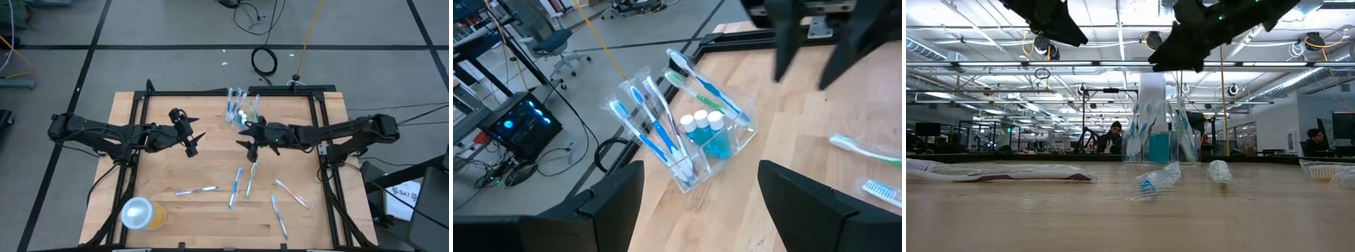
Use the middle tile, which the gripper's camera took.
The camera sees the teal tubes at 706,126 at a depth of 0.362 m.
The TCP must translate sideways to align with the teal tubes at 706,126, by 0.032 m to the right.
